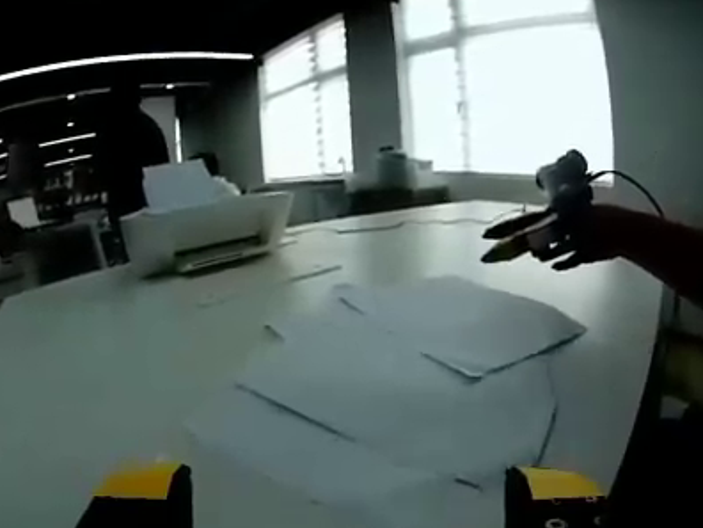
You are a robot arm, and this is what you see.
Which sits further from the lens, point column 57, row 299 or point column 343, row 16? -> point column 343, row 16
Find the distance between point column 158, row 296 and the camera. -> approximately 0.624 metres
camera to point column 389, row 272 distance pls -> approximately 0.668 metres
